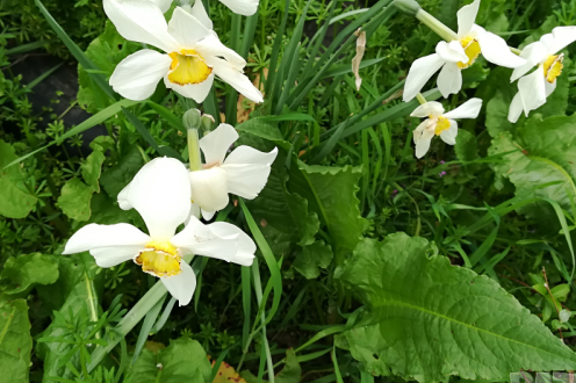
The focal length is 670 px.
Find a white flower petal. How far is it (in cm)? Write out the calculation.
Location: (162, 196)
Opposite edges: (159, 158), (163, 238)
Apparent span = sqrt((163 - 159)**2 + (238 - 158)**2) = 80 px
True span ~ 2.7 cm
Distance = focal length * true span / apparent span = 670 * 2.7 / 80 = 22.6 cm
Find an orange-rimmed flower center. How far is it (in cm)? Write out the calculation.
Location: (159, 259)
Opposite edges: (139, 253), (180, 266)
Apparent span = sqrt((180 - 139)**2 + (266 - 253)**2) = 43 px
True span ~ 1.5 cm
Distance = focal length * true span / apparent span = 670 * 1.5 / 43 = 23.4 cm
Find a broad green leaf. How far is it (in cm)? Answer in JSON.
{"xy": [440, 317], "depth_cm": 28.9}
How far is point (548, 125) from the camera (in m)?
0.377
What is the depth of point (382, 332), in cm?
31.2
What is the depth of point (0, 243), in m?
0.370
